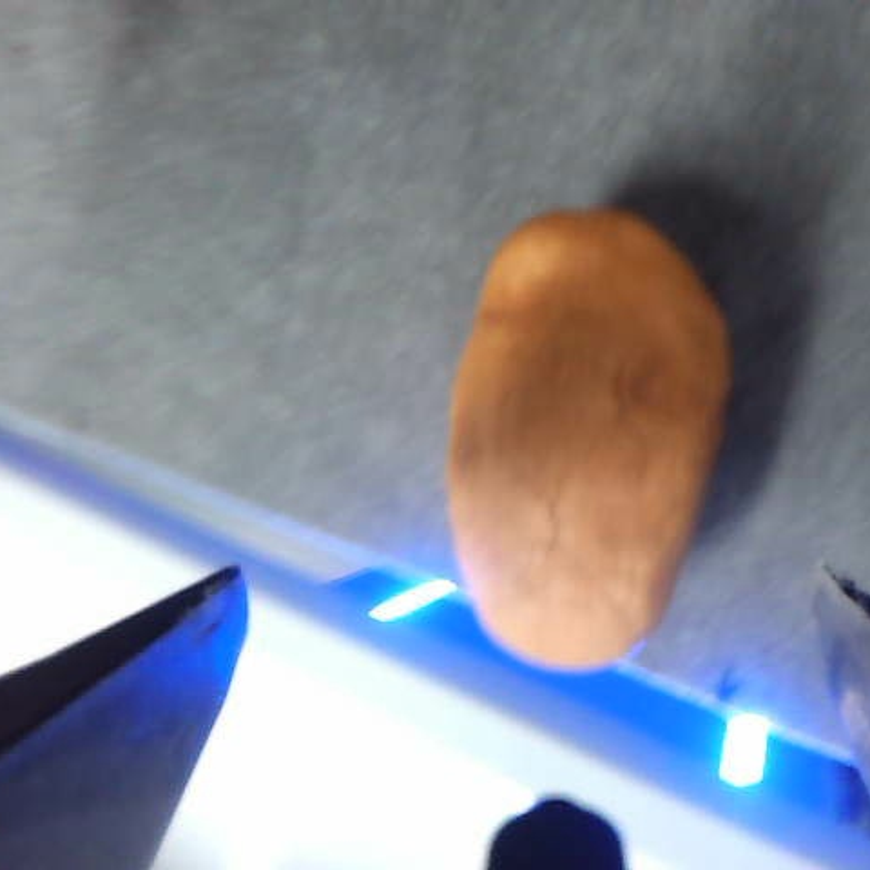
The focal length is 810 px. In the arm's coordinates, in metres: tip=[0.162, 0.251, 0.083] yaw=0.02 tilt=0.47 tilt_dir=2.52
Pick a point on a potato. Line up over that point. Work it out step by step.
Potato: pixel (589, 437)
Spot straight below the gripper: (594, 554)
Error right in the picture ≈ -0.001 m
Error up in the picture ≈ 0.023 m
Picture right, in the arm's axes = (cos(yaw), sin(yaw)) = (cos(0.02), sin(0.02)) = (1.000, 0.020)
Picture up, in the arm's axes = (-sin(yaw), cos(yaw)) = (-0.020, 1.000)
Move = error right × picture right + error up × picture up = -0.001 × (1.000, 0.020) + 0.023 × (-0.020, 1.000) = (-0.001, 0.023) m
Goal = tip + move = (0.162, 0.251) + (-0.001, 0.023) = (0.161, 0.274) m
Length of the move = √((-0.001)² + 0.023²) = 0.023 m
Lined up already (within 0.02 m)? 0.023 ≥ 0.02, so no
